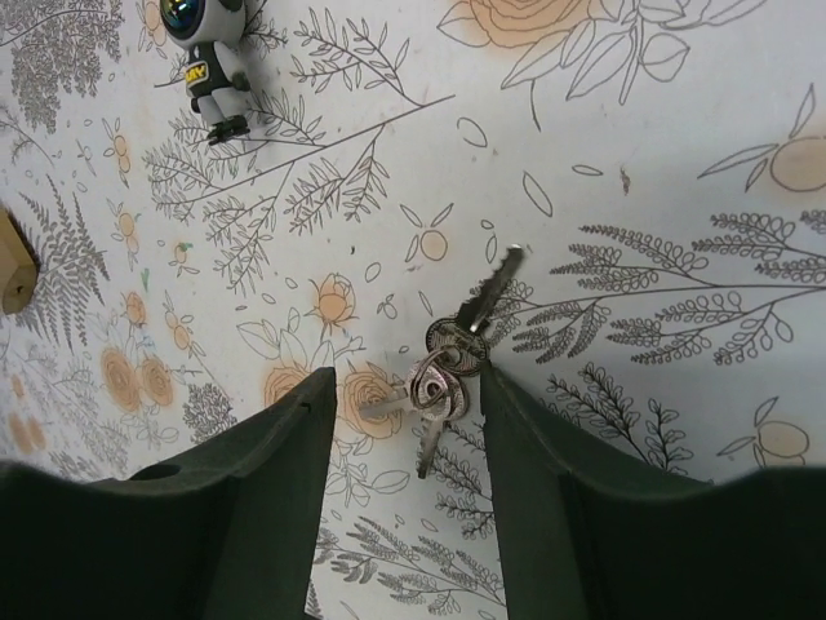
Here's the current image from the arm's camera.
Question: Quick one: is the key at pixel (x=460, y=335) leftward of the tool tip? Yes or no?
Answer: no

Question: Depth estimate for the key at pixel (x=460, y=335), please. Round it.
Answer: 0.15m

